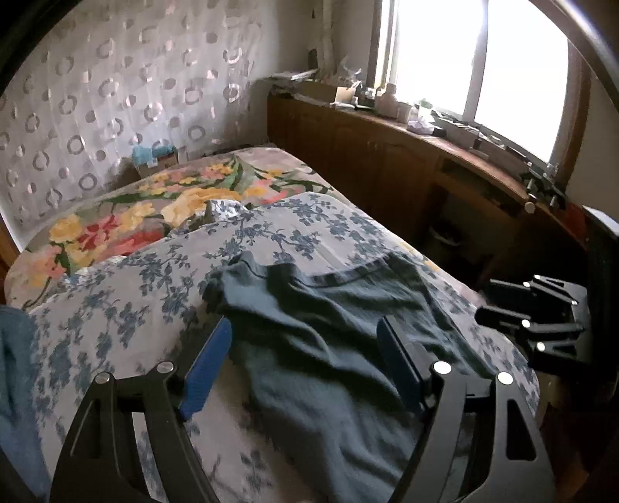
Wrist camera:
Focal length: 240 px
Locate the colourful floral blanket with one point.
(127, 216)
Work out whether the blue-flowered bedcover near (127, 293) or the surface at (406, 115) is the more distant one.
the surface at (406, 115)
Between the surface at (303, 81) and the surface at (422, 317), what's closest to the camera?
the surface at (422, 317)
which is deeper the surface at (244, 117) or the surface at (474, 339)
the surface at (244, 117)
